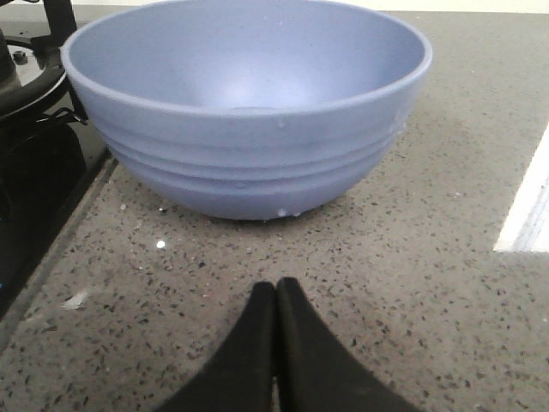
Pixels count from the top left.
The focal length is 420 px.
Gripper needs to face the lighter-blue bowl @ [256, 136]. What's the shift across and up/down, in centimetres? left 0.7; up 4.4
Distance from the jaw tips to the lighter-blue bowl along the approach axis, in centimetres? Digits only. 2.4
